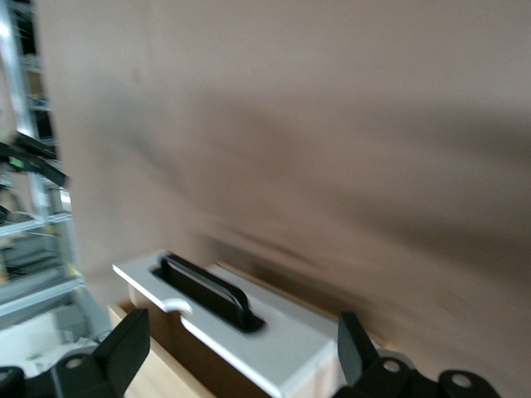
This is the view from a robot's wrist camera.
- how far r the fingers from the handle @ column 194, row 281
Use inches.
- ~10.5 inches
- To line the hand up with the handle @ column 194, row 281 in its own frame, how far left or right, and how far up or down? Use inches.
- 3.2 inches left, then 2.9 inches down
